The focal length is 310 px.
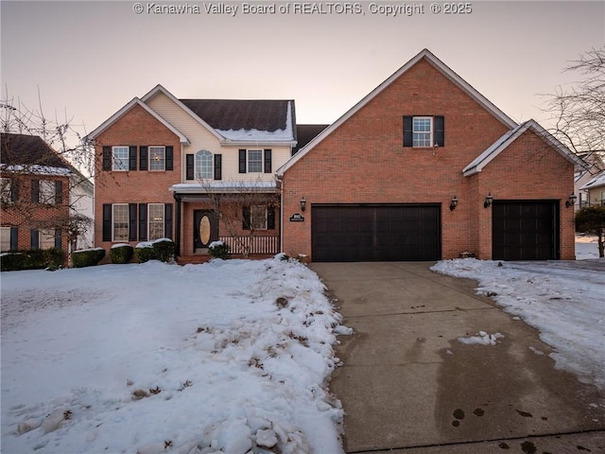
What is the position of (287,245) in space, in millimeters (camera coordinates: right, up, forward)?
(-604, -759, 12672)

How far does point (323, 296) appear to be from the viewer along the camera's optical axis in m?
6.92

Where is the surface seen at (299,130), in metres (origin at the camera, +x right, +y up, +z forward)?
(-0.24, 6.89, 22.08)

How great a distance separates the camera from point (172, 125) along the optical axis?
1675 centimetres

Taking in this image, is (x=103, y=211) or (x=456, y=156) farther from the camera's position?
(x=103, y=211)

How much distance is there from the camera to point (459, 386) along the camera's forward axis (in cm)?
328

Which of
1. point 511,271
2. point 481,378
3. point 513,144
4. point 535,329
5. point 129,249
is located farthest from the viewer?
point 129,249

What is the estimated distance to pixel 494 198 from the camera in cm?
1184

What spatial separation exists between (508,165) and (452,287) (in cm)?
702

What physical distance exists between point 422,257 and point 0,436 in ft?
41.4

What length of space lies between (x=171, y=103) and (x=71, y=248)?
11919 mm

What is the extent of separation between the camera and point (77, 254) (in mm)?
13375

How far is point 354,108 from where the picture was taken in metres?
12.6

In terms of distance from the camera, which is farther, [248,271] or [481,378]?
[248,271]

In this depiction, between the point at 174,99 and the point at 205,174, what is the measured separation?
4571 millimetres

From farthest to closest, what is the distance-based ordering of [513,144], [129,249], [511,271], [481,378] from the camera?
1. [129,249]
2. [513,144]
3. [511,271]
4. [481,378]

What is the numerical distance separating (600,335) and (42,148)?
9.44 metres

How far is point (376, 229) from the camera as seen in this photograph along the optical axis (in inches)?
501

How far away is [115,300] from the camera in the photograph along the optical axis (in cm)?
637

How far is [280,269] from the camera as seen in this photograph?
929 cm

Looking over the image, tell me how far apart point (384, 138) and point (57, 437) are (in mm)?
12795

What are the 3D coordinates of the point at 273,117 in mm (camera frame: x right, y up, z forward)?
(-1812, 6860, 19328)

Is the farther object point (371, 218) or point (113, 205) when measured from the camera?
point (113, 205)
